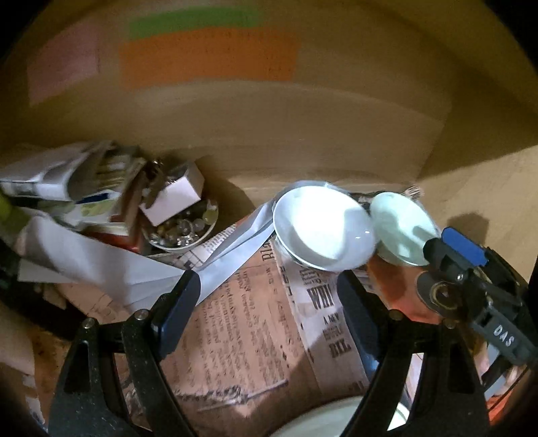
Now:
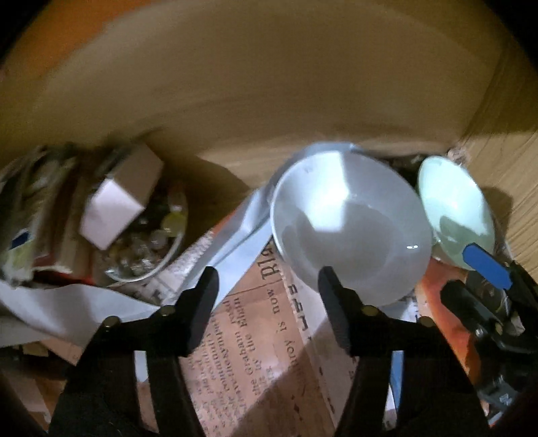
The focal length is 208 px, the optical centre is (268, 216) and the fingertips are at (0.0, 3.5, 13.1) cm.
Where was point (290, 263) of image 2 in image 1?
[282, 253]
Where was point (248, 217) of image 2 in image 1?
[256, 222]
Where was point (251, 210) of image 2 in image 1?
[258, 217]
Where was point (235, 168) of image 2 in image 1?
[248, 191]
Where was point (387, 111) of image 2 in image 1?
[354, 161]
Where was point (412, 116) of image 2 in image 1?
[376, 165]
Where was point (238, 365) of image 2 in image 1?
[242, 319]
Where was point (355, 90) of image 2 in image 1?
[332, 147]
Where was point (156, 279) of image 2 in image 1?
[190, 252]
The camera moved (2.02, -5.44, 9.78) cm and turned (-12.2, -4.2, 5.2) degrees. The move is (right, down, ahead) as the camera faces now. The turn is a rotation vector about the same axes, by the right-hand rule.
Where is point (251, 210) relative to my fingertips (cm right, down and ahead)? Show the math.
In image 1: (258, 217)
Lens distortion: small
Corrected for the turn = (258, 217) rotated by (12.2, 4.2, -5.2) degrees = (271, 172)
Disparity in y = 172 − 210 = -38 px
Pixels from centre = 172 − 216 = -44 px
Depth = (focal length × move down − pixels from centre × move ahead) / disparity = (208 × (-5.44) − (-44) × 9.78) / (-38) = (-1131.52 − (-430.32)) / (-38) = -701.2 / (-38) = 18.5 cm
Right of the camera = (x − centre x) × depth / focal length = (251 − 268) × 18.5 / 208 = -1.5 cm
Down from the camera = (y − centre y) × depth / focal length = (210 − 216) × 18.5 / 208 = -0.5 cm
Offset = (right, down, depth) − fingertips = (-1.5, -0.5, 18.5) − (0.0, 3.5, 13.1) = (-1.5, -4.0, 5.4) cm
Would the fingertips close on that exact spot? no
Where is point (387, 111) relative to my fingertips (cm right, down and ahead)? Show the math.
In image 1: (354, 161)
Lens distortion: too large to triangulate
Depth by eye ≈ 17.3 cm
Right of the camera ≈ 12.6 cm
Down from the camera ≈ -11.2 cm
Offset = (right, down, depth) − fingertips = (12.6, -11.2, 17.3) − (0.0, 3.5, 13.1) = (12.6, -14.7, 4.2) cm
Would the fingertips close on that exact spot? no
